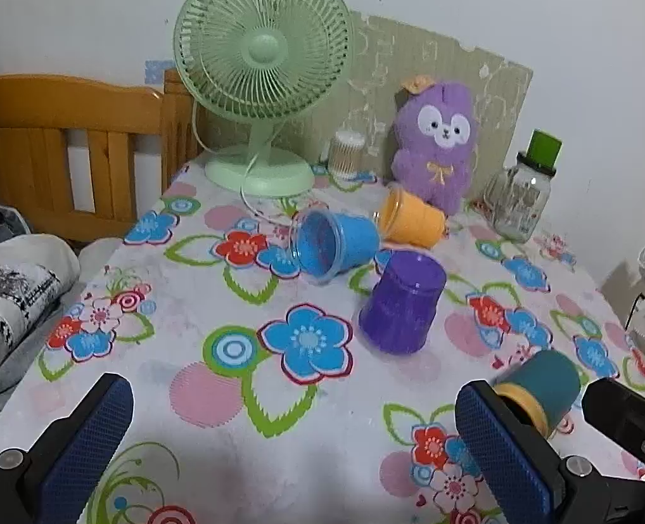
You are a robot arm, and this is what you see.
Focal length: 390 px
which one closer to camera, the purple cup seen at [403, 302] or the flowered tablecloth seen at [263, 464]? Answer in a sentence. Answer: Between the purple cup seen at [403, 302] and the flowered tablecloth seen at [263, 464], the lens is nearest to the flowered tablecloth.
What's the camera's distance to the purple plush toy seen at [437, 144] in centimetres? Answer in a sentence. Answer: The picture puts the purple plush toy seen at [437, 144] at a depth of 58.0 centimetres.
which one closer to camera, the green lid seen at [541, 147] or the blue cup seen at [334, 245]? Answer in a sentence. Answer: Of the green lid seen at [541, 147] and the blue cup seen at [334, 245], nearest the camera position is the blue cup.
How far into the scene is the orange cup seen at [412, 217], counting from the camera in centimetres? Answer in a sentence. Answer: The orange cup seen at [412, 217] lies at roughly 48.1 centimetres from the camera.
The cotton-swab jar seen at [345, 153] vs the green desk fan seen at [263, 71], which is nearer the lens? Answer in a sentence. Answer: Of the cotton-swab jar seen at [345, 153] and the green desk fan seen at [263, 71], the camera is closer to the green desk fan.
How much distance separates the camera from the spot at pixel [103, 25] in centimetres? Answer in a sentence. Answer: Seen from the camera, the spot at pixel [103, 25] lies at a depth of 53.3 centimetres.
